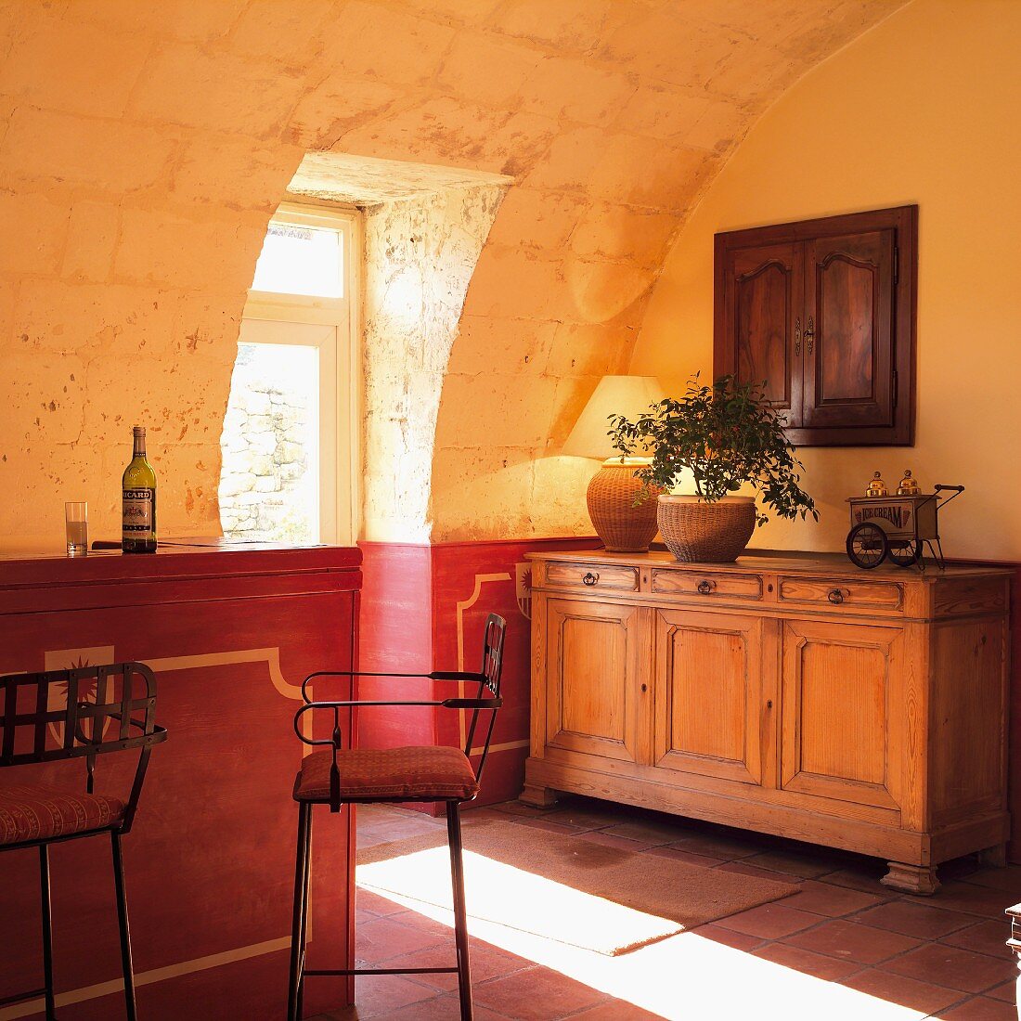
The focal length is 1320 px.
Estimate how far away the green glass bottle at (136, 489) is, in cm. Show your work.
Edges: (139, 426), (139, 554)
Actual span ≈ 32.5 cm
Apparent span = 554 − 426 = 128 px
Distance from the camera = focal length × actual span ÷ apparent span = 1320 × 32.5 ÷ 128 = 335.2 cm
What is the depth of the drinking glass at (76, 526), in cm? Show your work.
Edges: (75, 501), (77, 556)
Actual span ≈ 14.2 cm
Apparent span = √((77 − 75)² + (556 − 501)²) = 55 px
Distance from the camera = focal length × actual span ÷ apparent span = 1320 × 14.2 ÷ 55 = 340.8 cm
